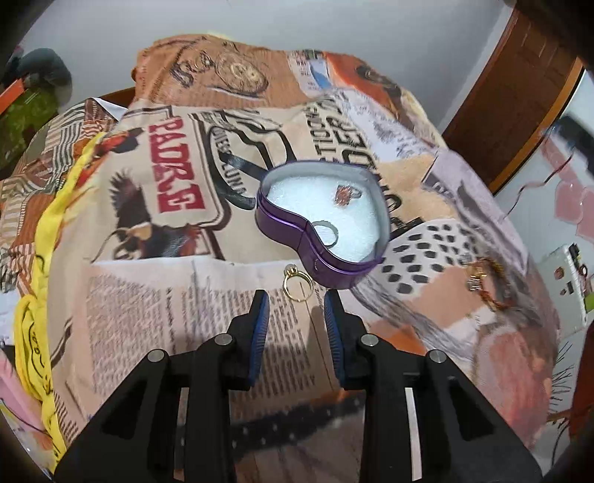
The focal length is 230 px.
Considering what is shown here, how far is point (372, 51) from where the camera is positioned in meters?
1.06

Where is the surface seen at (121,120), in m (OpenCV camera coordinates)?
(-0.281, -0.190, 0.245)

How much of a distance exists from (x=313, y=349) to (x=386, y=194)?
168 millimetres

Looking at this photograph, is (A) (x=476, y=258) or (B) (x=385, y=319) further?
(A) (x=476, y=258)

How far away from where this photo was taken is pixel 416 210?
0.613 ft

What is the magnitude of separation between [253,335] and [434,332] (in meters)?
0.11

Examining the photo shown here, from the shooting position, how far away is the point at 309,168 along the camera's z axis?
0.18m

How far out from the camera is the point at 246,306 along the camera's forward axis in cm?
13.1

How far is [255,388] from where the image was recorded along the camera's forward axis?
104mm

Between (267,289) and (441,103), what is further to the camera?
(441,103)

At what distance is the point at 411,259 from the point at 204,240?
0.488ft

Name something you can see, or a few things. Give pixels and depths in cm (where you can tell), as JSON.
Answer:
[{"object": "gold ring", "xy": [297, 285]}, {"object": "heart box", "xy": [326, 256], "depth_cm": 13.8}]

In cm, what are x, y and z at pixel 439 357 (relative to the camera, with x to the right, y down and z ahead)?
(5.1, 4.2, 6.2)

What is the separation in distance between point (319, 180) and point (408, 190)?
10.1 cm

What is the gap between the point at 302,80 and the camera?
19.88 inches

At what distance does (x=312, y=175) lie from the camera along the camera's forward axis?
183mm

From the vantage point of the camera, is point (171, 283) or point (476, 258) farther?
point (476, 258)

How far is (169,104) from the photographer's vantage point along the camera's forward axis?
295 millimetres
